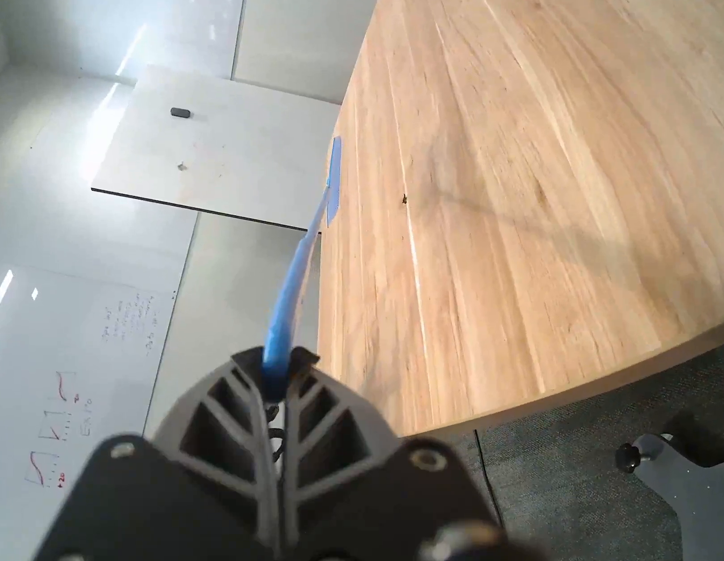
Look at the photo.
Operator: Please tell me the depth of the spot at [636, 38] as seen from the camera.
1: 112 centimetres 2: 29 centimetres 3: 57 centimetres
Robot: 2: 29 centimetres
Operator: Tell me how far into the scene the spot at [394, 308] sits, measured from the camera.
1: 124 centimetres 2: 64 centimetres
Robot: 2: 64 centimetres
Operator: Farther one, the spot at [45, 459] or the spot at [243, 67]?
1: the spot at [45, 459] 2: the spot at [243, 67]
Robot: 2: the spot at [243, 67]
